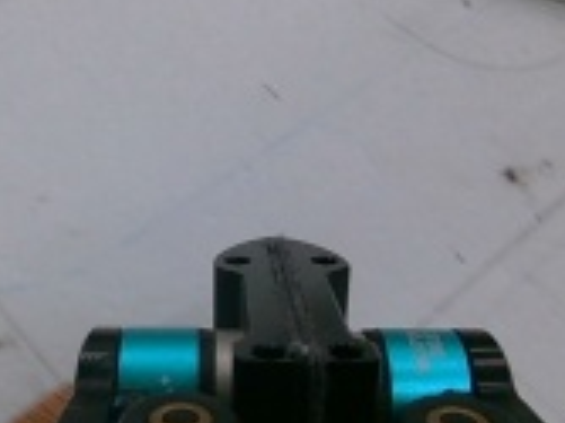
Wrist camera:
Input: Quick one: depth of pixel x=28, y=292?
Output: 133 mm
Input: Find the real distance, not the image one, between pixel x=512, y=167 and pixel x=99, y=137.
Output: 92 mm
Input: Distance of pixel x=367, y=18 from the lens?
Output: 195 mm
